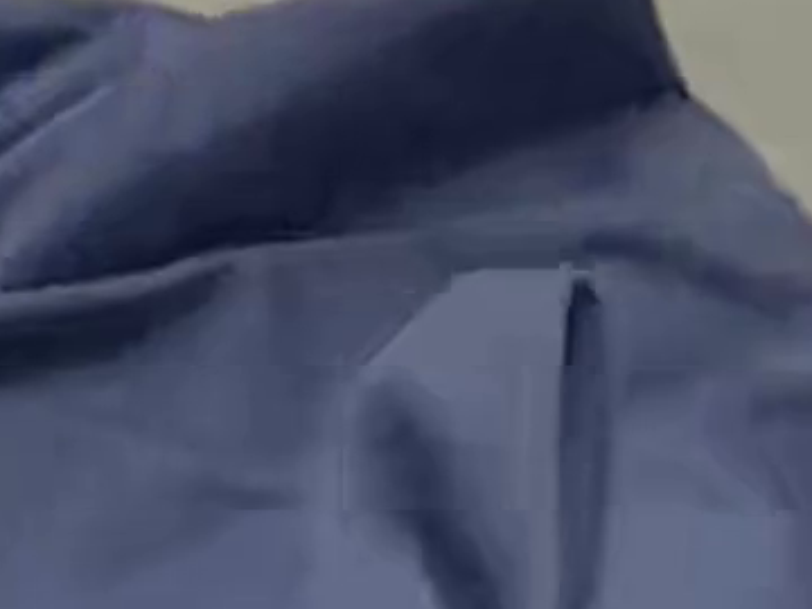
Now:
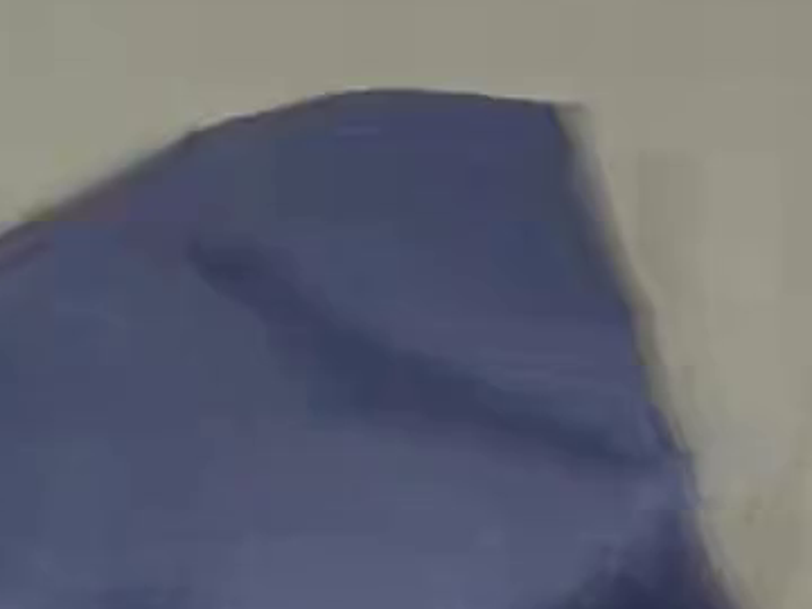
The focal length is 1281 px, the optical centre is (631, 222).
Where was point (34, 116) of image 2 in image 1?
out of view
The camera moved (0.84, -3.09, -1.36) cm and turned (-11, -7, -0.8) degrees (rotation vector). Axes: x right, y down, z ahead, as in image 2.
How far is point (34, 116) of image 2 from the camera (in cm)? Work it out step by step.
In image 1: out of view, so can't triangulate
Depth by eye ~ 30.8 cm
